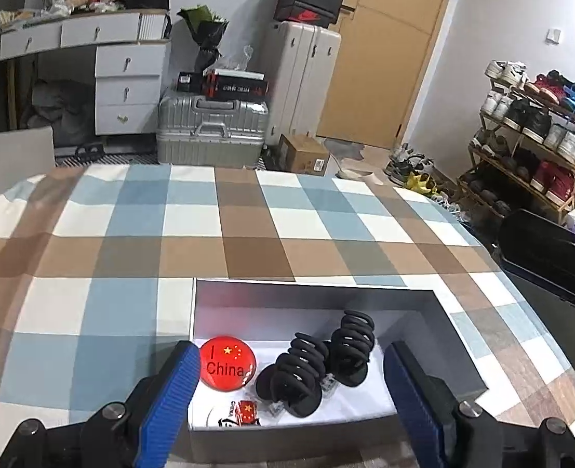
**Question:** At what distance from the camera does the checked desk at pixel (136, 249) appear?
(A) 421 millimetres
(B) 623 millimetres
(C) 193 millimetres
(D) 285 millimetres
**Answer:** (D)

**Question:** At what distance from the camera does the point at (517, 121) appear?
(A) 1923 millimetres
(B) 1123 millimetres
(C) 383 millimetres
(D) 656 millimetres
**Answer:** (B)

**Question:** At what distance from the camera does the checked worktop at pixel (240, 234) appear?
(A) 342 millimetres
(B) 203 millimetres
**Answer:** (A)

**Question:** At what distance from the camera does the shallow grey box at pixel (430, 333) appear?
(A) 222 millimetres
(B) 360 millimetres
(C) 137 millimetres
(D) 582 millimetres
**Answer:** (A)

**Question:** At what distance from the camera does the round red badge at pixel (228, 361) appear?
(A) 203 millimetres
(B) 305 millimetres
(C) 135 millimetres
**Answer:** (A)

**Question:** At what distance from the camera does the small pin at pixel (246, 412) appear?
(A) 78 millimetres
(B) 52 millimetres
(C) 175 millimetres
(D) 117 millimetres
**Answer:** (C)

